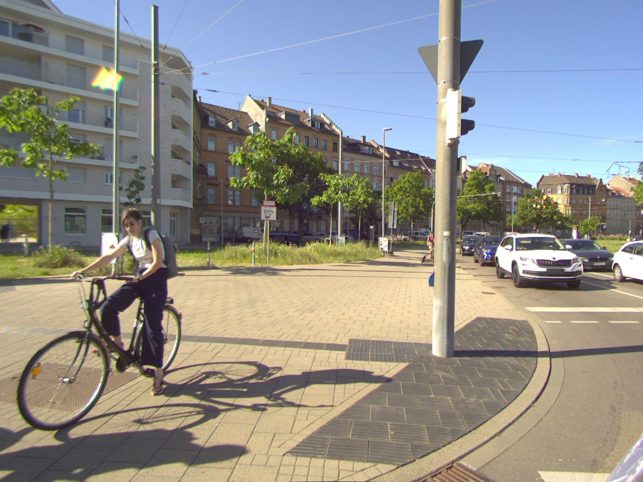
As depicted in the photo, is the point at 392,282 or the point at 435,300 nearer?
the point at 435,300

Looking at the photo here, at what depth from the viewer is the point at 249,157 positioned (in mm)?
18532

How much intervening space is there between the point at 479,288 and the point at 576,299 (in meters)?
2.35

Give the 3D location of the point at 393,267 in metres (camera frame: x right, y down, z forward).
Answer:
(3.06, 1.09, 16.81)

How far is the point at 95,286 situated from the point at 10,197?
3714 cm

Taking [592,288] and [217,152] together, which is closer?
[592,288]

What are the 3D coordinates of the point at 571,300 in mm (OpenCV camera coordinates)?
(6013, 1377, 9418)

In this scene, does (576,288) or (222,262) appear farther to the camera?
(222,262)

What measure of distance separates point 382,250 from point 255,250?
10252mm

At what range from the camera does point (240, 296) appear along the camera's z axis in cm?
879

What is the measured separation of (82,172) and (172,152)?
9128 mm

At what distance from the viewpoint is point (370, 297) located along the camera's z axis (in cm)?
892

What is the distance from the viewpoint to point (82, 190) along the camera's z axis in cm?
3465

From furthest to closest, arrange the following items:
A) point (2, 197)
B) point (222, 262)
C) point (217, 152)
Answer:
point (217, 152) > point (2, 197) > point (222, 262)

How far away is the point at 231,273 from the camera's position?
1301 centimetres

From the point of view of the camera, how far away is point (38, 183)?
108 ft

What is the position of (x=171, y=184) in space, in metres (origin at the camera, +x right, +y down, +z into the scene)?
(-15.41, -5.56, 41.69)

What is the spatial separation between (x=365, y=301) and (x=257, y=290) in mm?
2777

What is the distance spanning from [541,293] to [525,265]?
1453 mm

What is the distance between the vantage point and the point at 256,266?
1578 centimetres

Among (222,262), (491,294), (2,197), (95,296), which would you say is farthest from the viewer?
(2,197)

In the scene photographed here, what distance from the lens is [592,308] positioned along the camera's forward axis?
831 centimetres

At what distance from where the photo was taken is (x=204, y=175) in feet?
162
